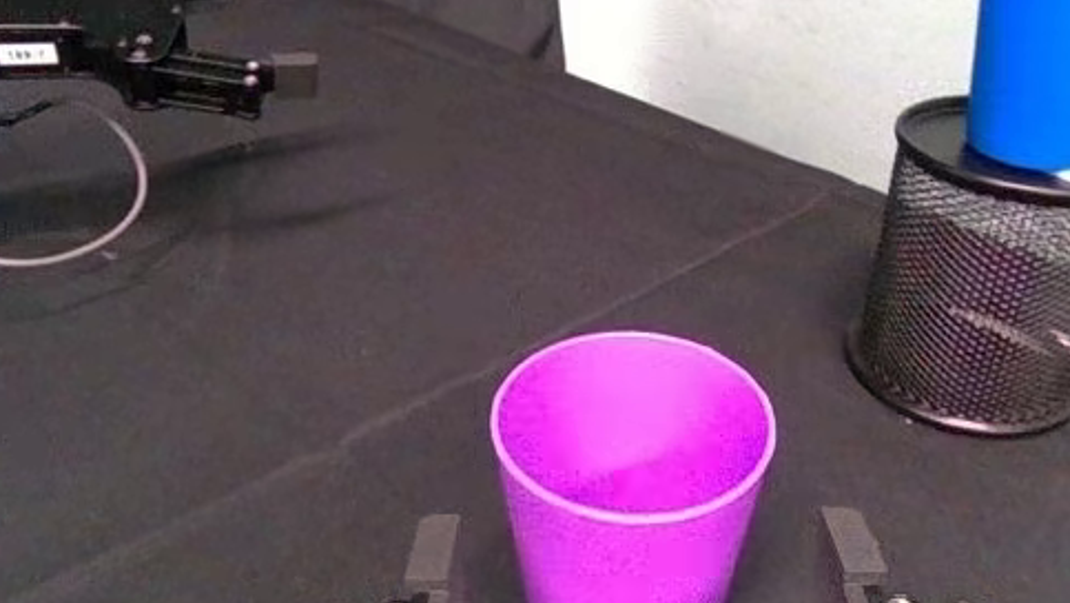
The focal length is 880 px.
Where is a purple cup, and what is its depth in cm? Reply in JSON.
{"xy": [634, 435], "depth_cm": 22.9}
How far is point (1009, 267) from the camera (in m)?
0.28
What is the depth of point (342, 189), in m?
0.48
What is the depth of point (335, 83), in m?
0.63
